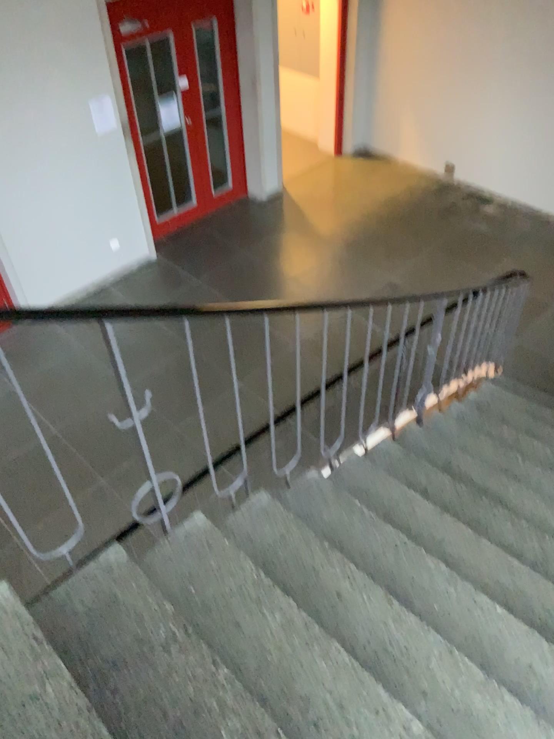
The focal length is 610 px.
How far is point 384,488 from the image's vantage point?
274 centimetres

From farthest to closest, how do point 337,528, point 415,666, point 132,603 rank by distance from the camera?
point 337,528 → point 415,666 → point 132,603

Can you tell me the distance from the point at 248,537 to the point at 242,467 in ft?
0.81

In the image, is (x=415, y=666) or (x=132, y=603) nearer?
(x=132, y=603)

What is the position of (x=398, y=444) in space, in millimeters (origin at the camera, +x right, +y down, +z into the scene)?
(632, 427, 3168)

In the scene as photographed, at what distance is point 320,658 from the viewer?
1.73 meters

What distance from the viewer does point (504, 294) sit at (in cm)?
420

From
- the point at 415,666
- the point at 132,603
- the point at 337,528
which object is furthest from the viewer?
the point at 337,528

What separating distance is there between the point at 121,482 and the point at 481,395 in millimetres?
2641

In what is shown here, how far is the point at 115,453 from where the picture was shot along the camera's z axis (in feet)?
15.2

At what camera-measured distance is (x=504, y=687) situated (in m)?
1.92

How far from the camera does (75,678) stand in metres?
1.57

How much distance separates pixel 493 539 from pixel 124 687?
1698mm

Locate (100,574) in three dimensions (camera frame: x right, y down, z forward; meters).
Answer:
(-0.50, 0.60, 1.74)

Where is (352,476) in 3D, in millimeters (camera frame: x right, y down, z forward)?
(347, 521, 2791)

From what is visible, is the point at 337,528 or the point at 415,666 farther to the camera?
the point at 337,528

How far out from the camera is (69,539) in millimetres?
4121

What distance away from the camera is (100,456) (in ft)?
15.0

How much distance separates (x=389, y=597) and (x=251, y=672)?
631 millimetres

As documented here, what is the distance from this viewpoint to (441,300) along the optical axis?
3217 millimetres

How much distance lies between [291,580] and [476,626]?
66 centimetres

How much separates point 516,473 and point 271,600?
1935 millimetres
